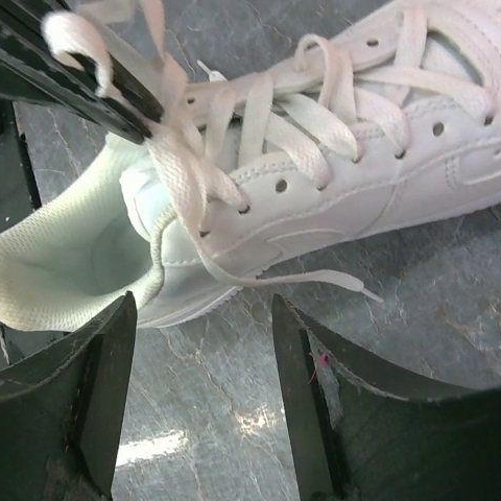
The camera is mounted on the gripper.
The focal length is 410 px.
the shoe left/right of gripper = right
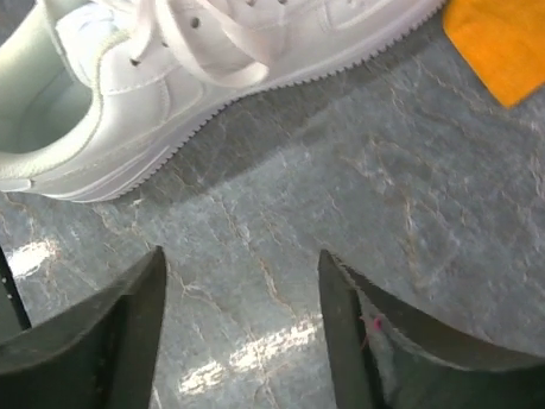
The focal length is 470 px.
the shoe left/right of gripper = left
